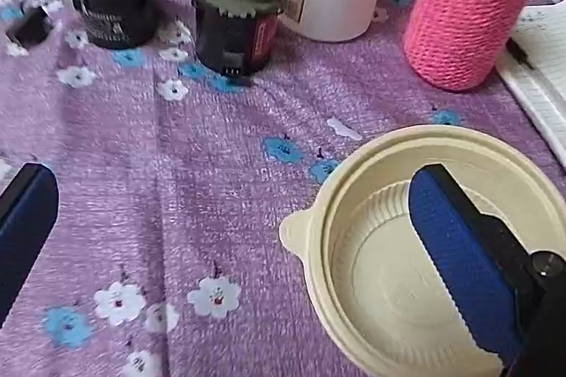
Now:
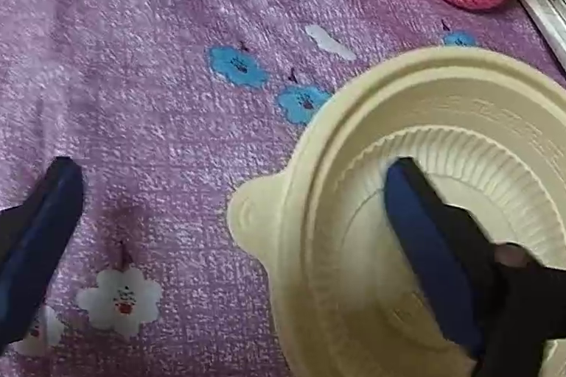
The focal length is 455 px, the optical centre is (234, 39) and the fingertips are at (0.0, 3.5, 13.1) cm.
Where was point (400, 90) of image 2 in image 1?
[384, 157]
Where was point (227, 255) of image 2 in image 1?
[281, 267]
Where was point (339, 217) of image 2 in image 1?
[354, 239]
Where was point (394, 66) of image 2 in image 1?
[381, 141]
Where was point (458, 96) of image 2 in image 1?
[432, 157]
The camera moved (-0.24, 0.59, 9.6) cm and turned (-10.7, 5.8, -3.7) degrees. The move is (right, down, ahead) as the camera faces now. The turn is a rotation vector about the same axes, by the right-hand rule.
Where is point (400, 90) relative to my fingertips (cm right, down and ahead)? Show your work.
In image 1: (384, 157)
Lens distortion: significant, but it mostly cancels in the depth
With the camera's turn undone = (384, 157) rotated by (10.7, -5.8, 3.7) degrees = (326, 75)
Shift in x = 326 − 400 = -74 px
Pixels from centre = 326 − 234 = 92 px
Depth = (focal length × move right − pixels from centre × move ahead) ÷ shift = (455 × (-0.24) − 92 × 9.6) ÷ (-74) = (-109.2 − 883.2) ÷ (-74) = -992.4 ÷ (-74) = 13.4 cm
Right of the camera ≈ 5.2 cm
Down from the camera ≈ 1.6 cm
From the fingertips = (right, down, depth) − fingertips = (5.2, 1.6, 13.4) − (0.0, 3.5, 13.1) = (5.2, -1.9, 0.3) cm
Is that point where the fingertips would close? no
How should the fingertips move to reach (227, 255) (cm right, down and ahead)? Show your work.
In image 1: (281, 267)
Lens distortion: too large to triangulate
Depth ≈ 13.8 cm
Right of the camera ≈ -0.2 cm
Down from the camera ≈ 7.1 cm
From the fingertips = (right, down, depth) − fingertips = (-0.2, 7.1, 13.8) − (0.0, 3.5, 13.1) = (-0.2, 3.6, 0.7) cm
Is that point where the fingertips would close? no
